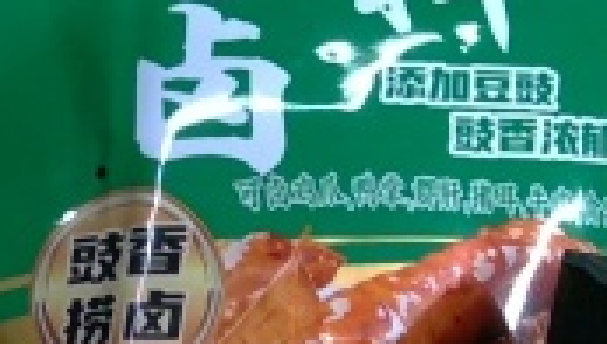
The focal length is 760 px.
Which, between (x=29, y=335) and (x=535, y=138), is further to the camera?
(x=535, y=138)

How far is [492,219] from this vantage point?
0.109 metres

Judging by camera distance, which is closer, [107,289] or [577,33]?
[107,289]

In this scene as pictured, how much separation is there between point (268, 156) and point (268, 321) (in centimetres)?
2.3

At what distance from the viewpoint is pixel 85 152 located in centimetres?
10.2

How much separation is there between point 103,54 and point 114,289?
1.36 inches

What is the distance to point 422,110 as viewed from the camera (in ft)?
0.372

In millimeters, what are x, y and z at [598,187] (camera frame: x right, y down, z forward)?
(41, 3, 115)

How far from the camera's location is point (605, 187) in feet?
0.380

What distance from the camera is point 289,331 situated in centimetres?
9.6

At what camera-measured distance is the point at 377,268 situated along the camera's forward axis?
0.103m

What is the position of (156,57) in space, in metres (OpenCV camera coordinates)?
(-0.021, -0.016, 0.108)

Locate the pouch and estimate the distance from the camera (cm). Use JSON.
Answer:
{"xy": [342, 265], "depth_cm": 10.2}

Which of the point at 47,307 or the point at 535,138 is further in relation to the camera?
the point at 535,138

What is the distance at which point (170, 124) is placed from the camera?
0.344 feet

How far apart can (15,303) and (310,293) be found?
3.9 centimetres

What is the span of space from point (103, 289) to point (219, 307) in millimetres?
15

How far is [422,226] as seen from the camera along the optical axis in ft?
0.350
